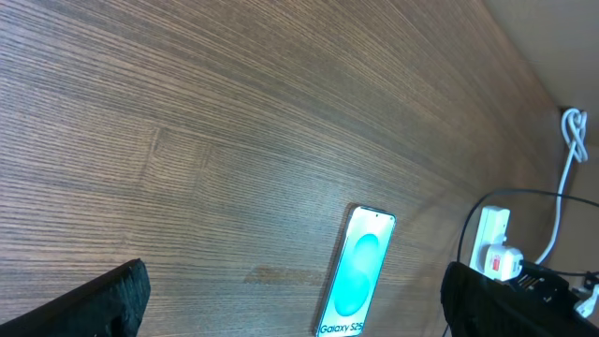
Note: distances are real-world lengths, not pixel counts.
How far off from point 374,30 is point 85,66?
0.244 metres

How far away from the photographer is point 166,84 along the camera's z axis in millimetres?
200

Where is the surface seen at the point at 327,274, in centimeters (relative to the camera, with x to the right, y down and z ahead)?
(2.8, 10.7, 31.0)

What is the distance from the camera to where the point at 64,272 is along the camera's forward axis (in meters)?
0.184

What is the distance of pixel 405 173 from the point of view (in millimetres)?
357

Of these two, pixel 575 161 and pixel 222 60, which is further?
pixel 575 161

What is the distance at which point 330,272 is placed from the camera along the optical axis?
1.026 feet

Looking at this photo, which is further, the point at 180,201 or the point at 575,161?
the point at 575,161

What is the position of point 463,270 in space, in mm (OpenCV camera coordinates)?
(46, 28, 85)

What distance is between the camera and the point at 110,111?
185 mm

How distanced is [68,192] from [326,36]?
223 millimetres

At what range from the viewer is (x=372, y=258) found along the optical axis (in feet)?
1.091

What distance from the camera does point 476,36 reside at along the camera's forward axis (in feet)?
1.309

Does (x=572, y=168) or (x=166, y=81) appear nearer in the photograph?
(x=166, y=81)

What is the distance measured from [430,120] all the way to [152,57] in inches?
12.22

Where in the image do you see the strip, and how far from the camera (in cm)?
[492,226], 47.1 cm

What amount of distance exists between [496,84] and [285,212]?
39.1cm

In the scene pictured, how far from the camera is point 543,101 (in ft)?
1.835
